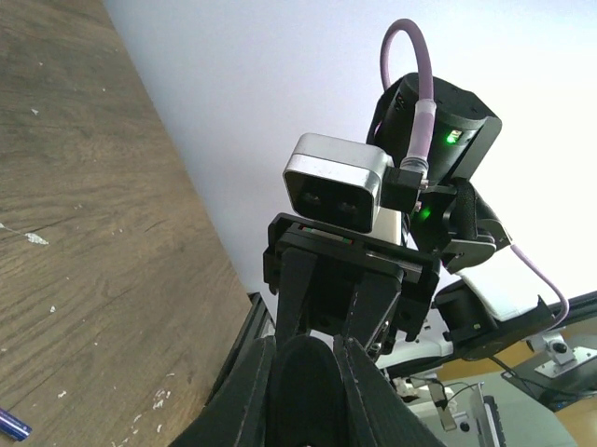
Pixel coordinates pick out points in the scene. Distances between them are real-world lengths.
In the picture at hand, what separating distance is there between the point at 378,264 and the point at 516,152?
69.4 cm

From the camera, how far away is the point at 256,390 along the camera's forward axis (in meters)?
0.066

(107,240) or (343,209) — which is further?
(107,240)

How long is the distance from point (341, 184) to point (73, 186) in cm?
40.0

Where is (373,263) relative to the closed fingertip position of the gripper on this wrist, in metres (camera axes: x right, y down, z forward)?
(0.037, -0.015, 0.100)

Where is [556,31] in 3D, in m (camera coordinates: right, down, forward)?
(0.476, -0.367, 0.677)

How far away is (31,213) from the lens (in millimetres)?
361

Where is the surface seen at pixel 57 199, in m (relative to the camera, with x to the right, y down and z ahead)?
(-0.271, -0.030, 0.400)

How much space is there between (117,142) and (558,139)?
815mm

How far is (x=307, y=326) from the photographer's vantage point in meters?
0.214

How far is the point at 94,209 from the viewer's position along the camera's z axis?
45.1cm

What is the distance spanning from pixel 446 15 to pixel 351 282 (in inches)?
27.32

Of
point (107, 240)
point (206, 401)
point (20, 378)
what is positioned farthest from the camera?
point (206, 401)

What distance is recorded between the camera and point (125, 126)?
591mm

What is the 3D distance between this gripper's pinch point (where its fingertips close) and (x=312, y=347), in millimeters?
16

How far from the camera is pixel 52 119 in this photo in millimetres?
441

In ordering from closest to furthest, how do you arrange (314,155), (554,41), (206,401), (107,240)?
(314,155) < (107,240) < (206,401) < (554,41)

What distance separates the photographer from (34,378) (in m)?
0.303

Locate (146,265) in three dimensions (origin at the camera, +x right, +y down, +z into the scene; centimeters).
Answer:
(-21.6, 5.5, 50.6)

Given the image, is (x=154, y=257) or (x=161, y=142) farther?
(x=161, y=142)

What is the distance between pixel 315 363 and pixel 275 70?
0.747 metres

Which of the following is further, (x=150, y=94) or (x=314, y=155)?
(x=150, y=94)

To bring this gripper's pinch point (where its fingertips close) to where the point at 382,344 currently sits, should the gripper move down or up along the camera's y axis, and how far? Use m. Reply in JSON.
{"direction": "down", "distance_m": 0.033}

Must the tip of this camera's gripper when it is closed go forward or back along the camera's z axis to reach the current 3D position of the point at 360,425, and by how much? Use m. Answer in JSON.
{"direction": "back", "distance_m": 0.039}

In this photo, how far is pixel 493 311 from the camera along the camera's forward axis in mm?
424

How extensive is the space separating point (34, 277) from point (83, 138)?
0.730 feet

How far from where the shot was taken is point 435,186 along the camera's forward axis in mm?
251
